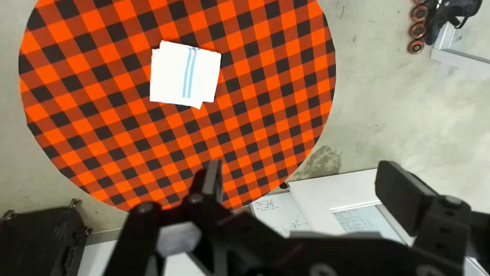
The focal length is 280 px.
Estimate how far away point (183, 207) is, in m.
0.113
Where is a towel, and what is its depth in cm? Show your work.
Location: (184, 64)
Opposite edges: (151, 70), (217, 80)
Size in the image = √((217 - 151)² + (80 - 70)²) = 67 px
Physical size ≈ 18.0 cm
Depth = focal length · physical size / size in the image = 280 · 18.0 / 67 = 75.2 cm
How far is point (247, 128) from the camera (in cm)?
91.8
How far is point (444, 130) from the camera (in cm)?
209.6
